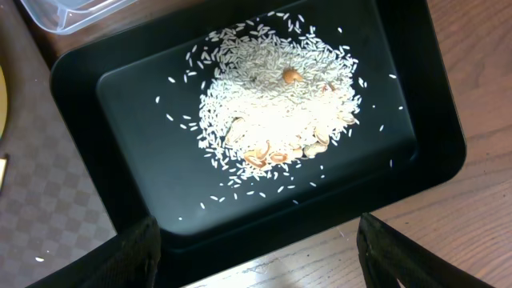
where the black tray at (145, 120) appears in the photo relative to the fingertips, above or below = above
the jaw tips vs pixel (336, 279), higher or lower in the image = higher
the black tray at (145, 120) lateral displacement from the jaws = 0.092m left
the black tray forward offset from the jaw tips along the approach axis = 0.133m
